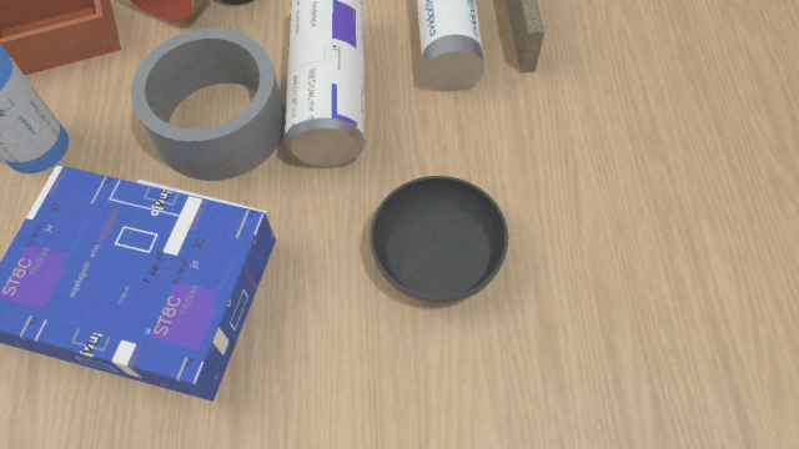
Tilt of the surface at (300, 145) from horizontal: 90 deg
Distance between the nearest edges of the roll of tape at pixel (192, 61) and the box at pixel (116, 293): 31 mm
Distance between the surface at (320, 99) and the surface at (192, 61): 113 mm
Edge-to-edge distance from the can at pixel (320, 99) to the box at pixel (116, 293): 55 mm
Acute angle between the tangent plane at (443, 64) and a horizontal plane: 90 deg
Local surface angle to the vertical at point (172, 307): 90 deg
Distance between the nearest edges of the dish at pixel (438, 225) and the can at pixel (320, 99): 40 mm
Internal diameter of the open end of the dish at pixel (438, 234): 81 mm
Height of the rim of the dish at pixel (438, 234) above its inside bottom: 21 mm
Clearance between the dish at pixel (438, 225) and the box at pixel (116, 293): 64 mm
